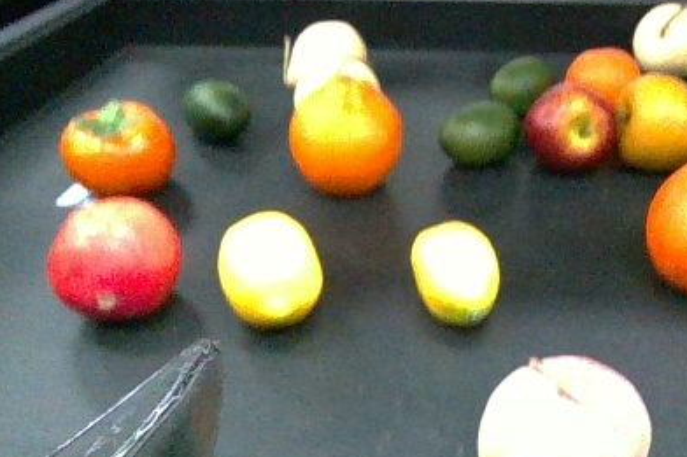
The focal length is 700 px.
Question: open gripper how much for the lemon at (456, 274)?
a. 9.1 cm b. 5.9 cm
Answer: b.

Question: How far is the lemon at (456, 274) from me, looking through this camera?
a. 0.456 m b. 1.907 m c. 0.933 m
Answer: a.

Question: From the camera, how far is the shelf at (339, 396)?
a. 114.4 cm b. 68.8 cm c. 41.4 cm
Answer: c.

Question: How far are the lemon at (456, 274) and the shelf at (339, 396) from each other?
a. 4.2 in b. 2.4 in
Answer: a.

